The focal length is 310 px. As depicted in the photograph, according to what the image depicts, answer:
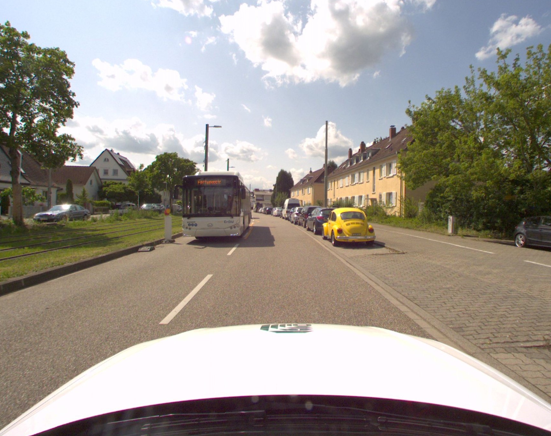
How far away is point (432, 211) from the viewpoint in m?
21.4

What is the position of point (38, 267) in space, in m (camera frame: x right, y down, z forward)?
(-5.69, 1.16, 7.69)

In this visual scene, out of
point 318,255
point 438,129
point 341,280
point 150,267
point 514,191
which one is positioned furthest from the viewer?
point 438,129

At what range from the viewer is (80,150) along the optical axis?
22.5 m

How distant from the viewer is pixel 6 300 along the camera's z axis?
5.54 m

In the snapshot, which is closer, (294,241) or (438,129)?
(294,241)

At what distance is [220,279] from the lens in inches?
272

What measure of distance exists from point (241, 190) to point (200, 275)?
800cm

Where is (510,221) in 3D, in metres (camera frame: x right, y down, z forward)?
(12.00, 0.16, 15.70)

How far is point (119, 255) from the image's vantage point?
10248 millimetres

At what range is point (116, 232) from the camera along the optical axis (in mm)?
19243

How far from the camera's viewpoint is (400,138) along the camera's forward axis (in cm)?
3294

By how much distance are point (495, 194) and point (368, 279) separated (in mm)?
14884

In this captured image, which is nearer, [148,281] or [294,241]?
[148,281]

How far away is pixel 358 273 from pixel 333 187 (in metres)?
43.8

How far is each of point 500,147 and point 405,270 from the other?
14.6 meters

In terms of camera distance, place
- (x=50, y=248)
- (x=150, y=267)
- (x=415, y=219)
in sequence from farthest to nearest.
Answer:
(x=415, y=219), (x=50, y=248), (x=150, y=267)

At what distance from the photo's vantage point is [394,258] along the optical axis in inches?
347

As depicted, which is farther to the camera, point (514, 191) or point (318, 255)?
point (514, 191)

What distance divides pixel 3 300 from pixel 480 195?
661 inches

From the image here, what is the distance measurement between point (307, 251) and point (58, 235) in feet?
44.4

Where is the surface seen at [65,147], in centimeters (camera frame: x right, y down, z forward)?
(-1451, -480, 2174)

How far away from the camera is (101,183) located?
5611 cm
